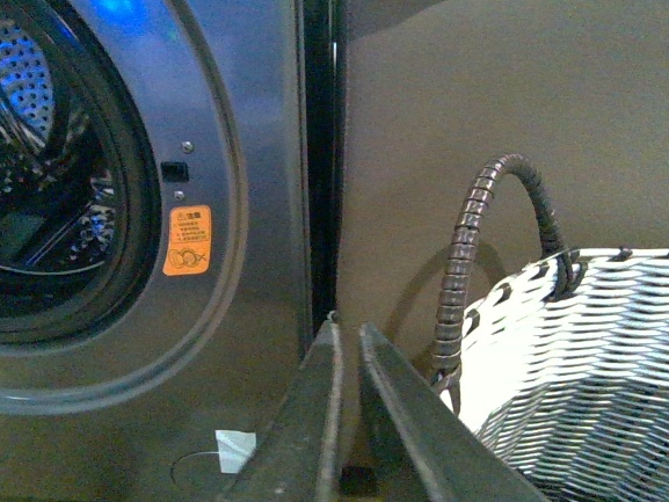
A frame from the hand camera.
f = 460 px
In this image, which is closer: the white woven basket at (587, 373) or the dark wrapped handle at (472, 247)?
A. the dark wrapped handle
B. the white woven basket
A. the dark wrapped handle
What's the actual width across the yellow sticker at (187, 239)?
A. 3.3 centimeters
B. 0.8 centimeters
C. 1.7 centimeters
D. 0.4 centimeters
A. 3.3 centimeters
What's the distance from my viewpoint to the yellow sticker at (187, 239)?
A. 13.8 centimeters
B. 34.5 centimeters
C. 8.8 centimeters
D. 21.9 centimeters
B. 34.5 centimeters
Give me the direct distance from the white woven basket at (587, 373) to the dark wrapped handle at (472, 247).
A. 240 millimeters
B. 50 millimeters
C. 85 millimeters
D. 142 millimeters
A. 240 millimeters
